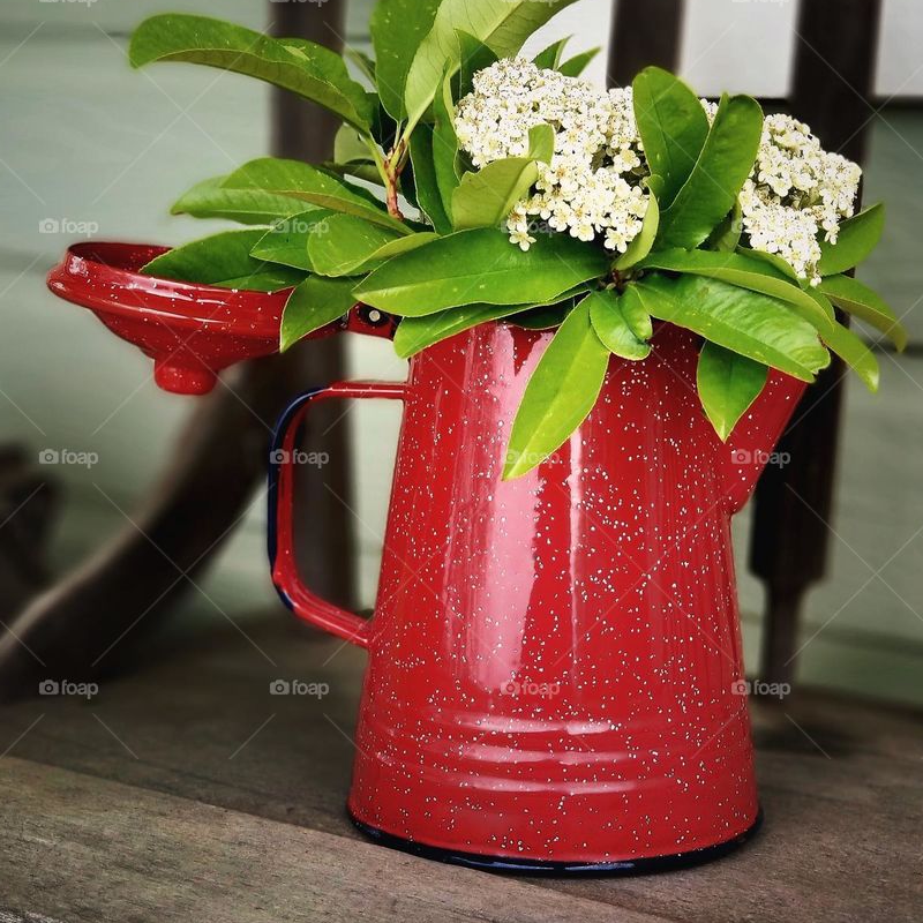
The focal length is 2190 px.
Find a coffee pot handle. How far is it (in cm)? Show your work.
Position in the image: (284, 510)
Edges: (305, 620), (319, 391)
Size in the image = sqrt((319 - 305)**2 + (620 - 391)**2) = 229 px
Physical size ~ 8.5 cm
Distance from the camera = focal length * physical size / size in the image = 2190 * 8.5 / 229 = 81.3 cm
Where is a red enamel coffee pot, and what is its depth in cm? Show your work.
Position in the image: (517, 593)
Edges: (110, 244), (741, 841)
Size in the image = sqrt((741 - 110)**2 + (841 - 244)**2) = 869 px
Physical size ~ 29.9 cm
Distance from the camera = focal length * physical size / size in the image = 2190 * 29.9 / 869 = 75.4 cm
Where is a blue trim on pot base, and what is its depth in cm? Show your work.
Position in the image: (556, 865)
Edges: (361, 833), (743, 845)
Size in the image = sqrt((743 - 361)**2 + (845 - 833)**2) = 382 px
Physical size ~ 13.1 cm
Distance from the camera = focal length * physical size / size in the image = 2190 * 13.1 / 382 = 75.1 cm
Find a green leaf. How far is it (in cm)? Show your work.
Position in the image: (481, 274)
Edges: (364, 285), (606, 259)
Size in the image = sqrt((606 - 364)**2 + (285 - 259)**2) = 243 px
Physical size ~ 8.0 cm
Distance from the camera = focal length * physical size / size in the image = 2190 * 8.0 / 243 = 72.1 cm
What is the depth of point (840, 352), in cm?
73.4
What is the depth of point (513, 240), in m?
0.72
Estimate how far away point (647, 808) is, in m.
0.76
